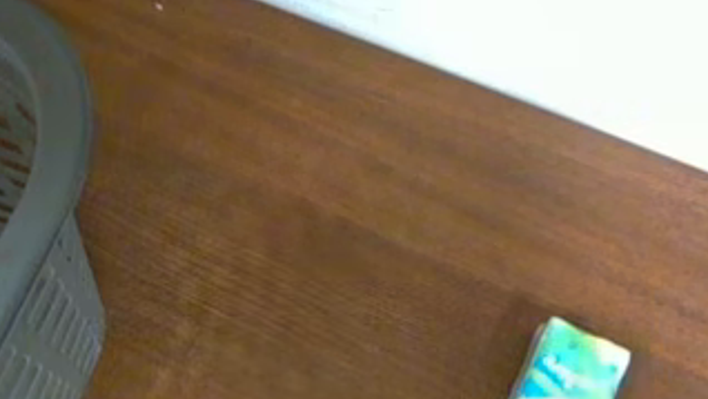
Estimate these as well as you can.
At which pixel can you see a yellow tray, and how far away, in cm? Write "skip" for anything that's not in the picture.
skip

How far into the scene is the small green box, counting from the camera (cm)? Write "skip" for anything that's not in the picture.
~48.1 centimetres

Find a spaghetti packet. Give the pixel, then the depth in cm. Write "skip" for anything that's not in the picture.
skip

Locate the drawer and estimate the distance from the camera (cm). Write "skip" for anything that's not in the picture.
skip

